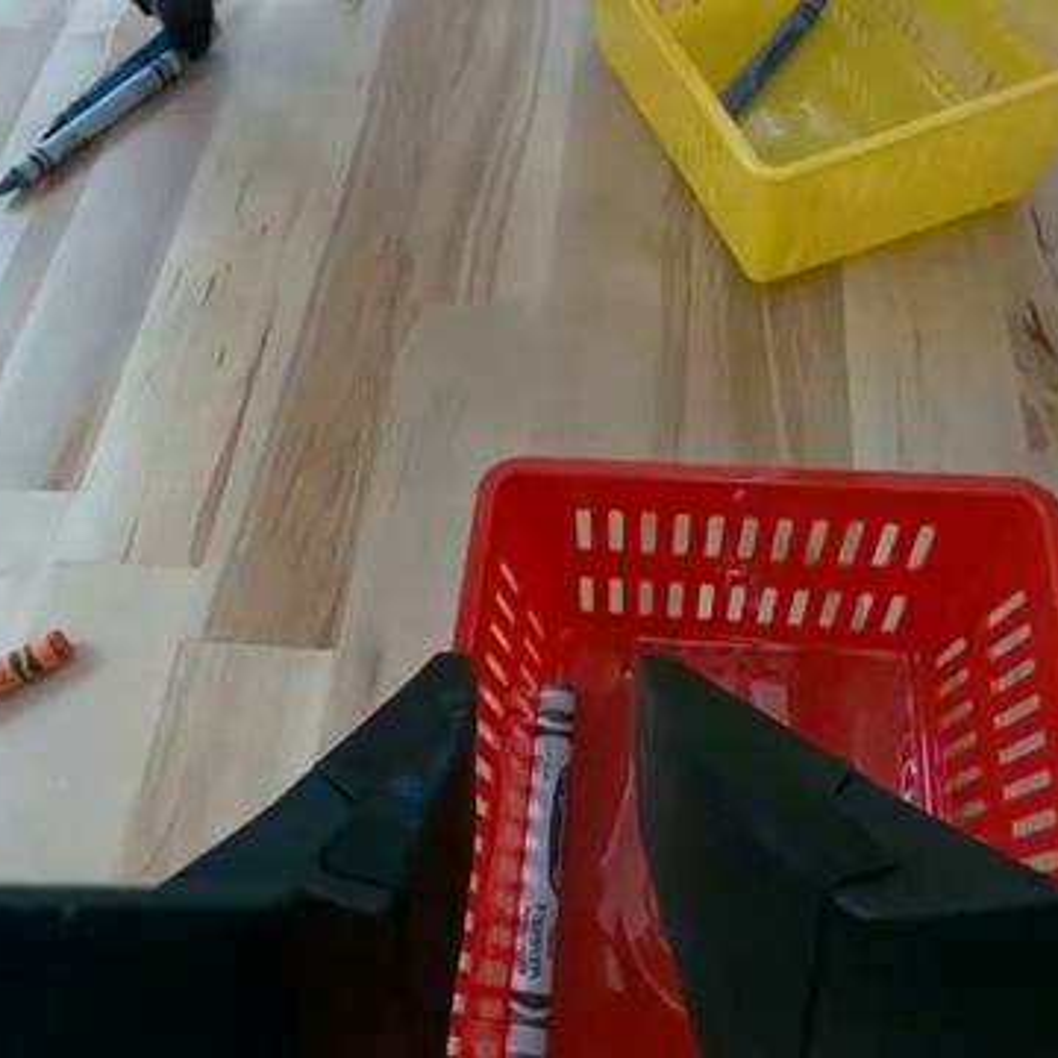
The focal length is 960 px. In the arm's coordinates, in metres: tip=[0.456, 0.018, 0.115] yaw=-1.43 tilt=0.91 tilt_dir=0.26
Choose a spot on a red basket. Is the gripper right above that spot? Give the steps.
Red basket: at (865, 592)
Spot straight below the gripper: (611, 904)
Error right in the image ≈ 0.062 m
Error up in the image ≈ 0.059 m
Image right, in the arm's axes = (cos(yaw), sin(yaw)) = (cos(-1.43), sin(-1.43)) = (0.140, -0.990)
Image up, in the arm's axes = (-sin(yaw), cos(yaw)) = (0.990, 0.140)
Move = error right · image right + error up · image up = 0.062 · (0.140, -0.990) + 0.059 · (0.990, 0.140) = (0.067, -0.053) m
New position = tip + move = (0.456, 0.018) + (0.067, -0.053) = (0.523, -0.035) m
Distance to move = √(0.067² + (-0.053)²) = 0.085 m
Lined up (within 0.02 m)? 0.085 ≥ 0.02, so no
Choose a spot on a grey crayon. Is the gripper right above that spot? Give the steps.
Grey crayon: at (148, 83)
Spot straight below the gripper: (611, 904)
Error right in the image ≈ -0.155 m
Error up in the image ≈ 0.305 m
Image right, in the arm's axes = (cos(yaw), sin(yaw)) = (cos(-1.43), sin(-1.43)) = (0.140, -0.990)
Image up, in the arm's axes = (-sin(yaw), cos(yaw)) = (0.990, 0.140)
Move = error right · image right + error up · image up = -0.155 · (0.140, -0.990) + 0.305 · (0.990, 0.140) = (0.280, 0.196) m
New position = tip + move = (0.456, 0.018) + (0.280, 0.196) = (0.736, 0.214) m
Distance to move = √(0.280² + 0.196²) = 0.342 m
Lined up (within 0.02 m)? 0.342 ≥ 0.02, so no
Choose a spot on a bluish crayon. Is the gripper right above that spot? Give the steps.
Bluish crayon: at (753, 74)
Spot straight below the gripper: (611, 904)
Error right in the image ≈ 0.069 m
Error up in the image ≈ 0.258 m
Image right, in the arm's axes = (cos(yaw), sin(yaw)) = (cos(-1.43), sin(-1.43)) = (0.140, -0.990)
Image up, in the arm's axes = (-sin(yaw), cos(yaw)) = (0.990, 0.140)
Move = error right · image right + error up · image up = 0.069 · (0.140, -0.990) + 0.258 · (0.990, 0.140) = (0.265, -0.032) m
New position = tip + move = (0.456, 0.018) + (0.265, -0.032) = (0.721, -0.014) m
Distance to move = √(0.265² + (-0.032)²) = 0.267 m
Lined up (within 0.02 m)? 0.267 ≥ 0.02, so no
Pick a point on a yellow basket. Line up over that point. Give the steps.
Yellow basket: at (930, 60)
Spot straight below the gripper: (611, 904)
Error right in the image ≈ 0.125 m
Error up in the image ≈ 0.254 m
Image right, in the arm's axes = (cos(yaw), sin(yaw)) = (cos(-1.43), sin(-1.43)) = (0.140, -0.990)
Image up, in the arm's axes = (-sin(yaw), cos(yaw)) = (0.990, 0.140)
Move = error right · image right + error up · image up = 0.125 · (0.140, -0.990) + 0.254 · (0.990, 0.140) = (0.269, -0.088) m
New position = tip + move = (0.456, 0.018) + (0.269, -0.088) = (0.725, -0.070) m
Distance to move = √(0.269² + (-0.088)²) = 0.283 m
Lined up before the move (within 0.02 m)? 0.283 ≥ 0.02, so no
